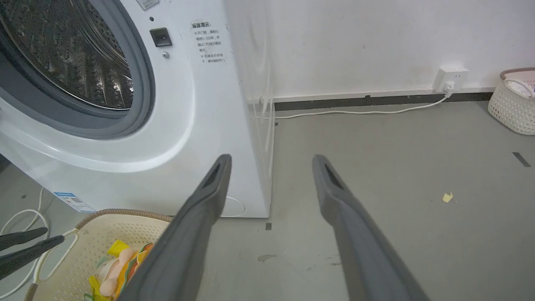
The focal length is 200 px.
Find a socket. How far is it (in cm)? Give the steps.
Pixel: (452, 73)
Edge pixels: (437, 73), (461, 85)
Size in pixels = √((461 − 437)² + (85 − 73)²) = 27 px
Actual size ≈ 10.3 cm
Depth = focal length × actual size ÷ size in pixels = 200 × 10.3 ÷ 27 = 76.3 cm
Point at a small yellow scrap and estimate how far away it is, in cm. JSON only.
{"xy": [448, 197], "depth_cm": 55.5}
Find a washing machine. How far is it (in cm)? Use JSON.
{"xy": [136, 82], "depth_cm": 30.7}
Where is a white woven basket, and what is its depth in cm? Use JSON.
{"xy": [132, 226], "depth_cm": 49.6}
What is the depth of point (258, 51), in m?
0.448
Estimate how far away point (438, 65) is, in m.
0.742
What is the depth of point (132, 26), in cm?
25.7
